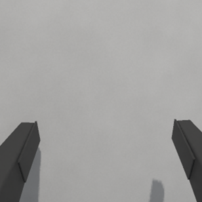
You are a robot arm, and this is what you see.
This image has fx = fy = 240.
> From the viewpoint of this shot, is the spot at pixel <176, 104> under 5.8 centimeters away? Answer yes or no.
No.
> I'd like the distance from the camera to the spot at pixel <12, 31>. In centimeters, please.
11.2 centimeters.
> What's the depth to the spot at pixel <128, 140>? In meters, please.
0.130 meters.
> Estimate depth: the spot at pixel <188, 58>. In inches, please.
5.3 inches.
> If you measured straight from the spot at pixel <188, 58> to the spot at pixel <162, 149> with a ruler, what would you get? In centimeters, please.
5.6 centimeters.
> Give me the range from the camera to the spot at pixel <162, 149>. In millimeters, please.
135 millimeters.
